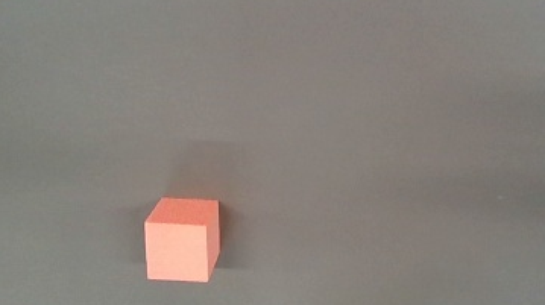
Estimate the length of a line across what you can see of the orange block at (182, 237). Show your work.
Real size: about 8.5 cm
Endpoints: (182, 198), (182, 281)
Size in the image = 281 - 198 = 83 px
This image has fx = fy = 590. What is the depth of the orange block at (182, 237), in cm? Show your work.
Depth = focal length * real size / size in the image = 590 * 8.5 / 83 = 60.4 cm
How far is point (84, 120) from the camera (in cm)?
59.1
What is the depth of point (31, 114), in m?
0.589
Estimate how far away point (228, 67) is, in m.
0.572
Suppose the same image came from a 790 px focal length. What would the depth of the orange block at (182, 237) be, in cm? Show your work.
Depth = focal length * real size / size in the image = 790 * 8.5 / 83 = 80.9 cm
